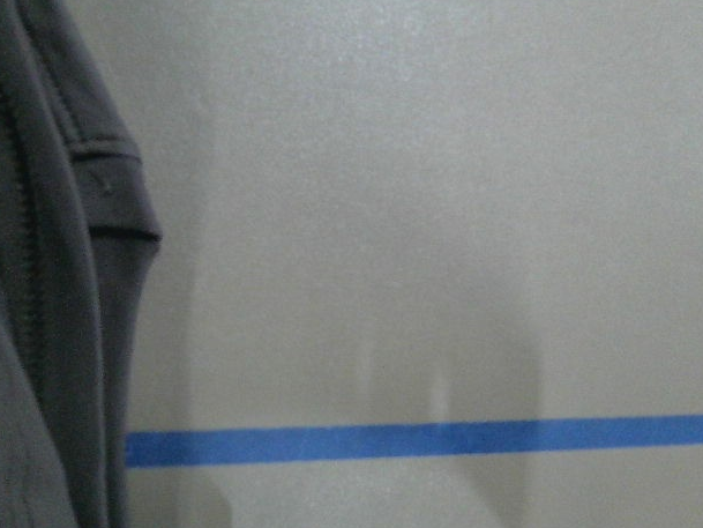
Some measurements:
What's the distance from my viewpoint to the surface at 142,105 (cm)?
13.5cm from the camera.

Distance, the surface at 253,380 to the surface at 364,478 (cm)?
Just about 4.3cm.

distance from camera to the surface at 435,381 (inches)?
Looks like 6.1in.

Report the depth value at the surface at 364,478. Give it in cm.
Around 15.3cm.

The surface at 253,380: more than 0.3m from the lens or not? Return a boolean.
False

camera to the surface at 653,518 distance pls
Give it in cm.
Somewhere near 17.2cm.

